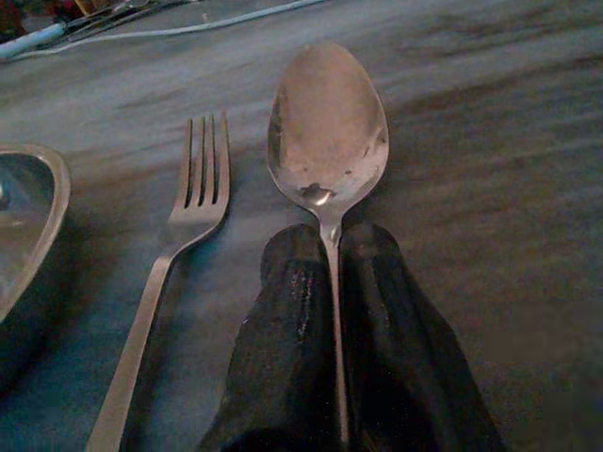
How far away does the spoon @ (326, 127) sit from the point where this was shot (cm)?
Roughly 13.2 cm.

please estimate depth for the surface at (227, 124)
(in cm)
Depth: 17.4 cm.

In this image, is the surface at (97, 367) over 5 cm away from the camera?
yes

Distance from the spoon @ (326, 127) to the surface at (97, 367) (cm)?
Around 10.2 cm, point to point.

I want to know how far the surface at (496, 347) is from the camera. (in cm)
Close to 8.3 cm.

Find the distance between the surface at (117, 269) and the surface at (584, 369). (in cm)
Approximately 13.2 cm.

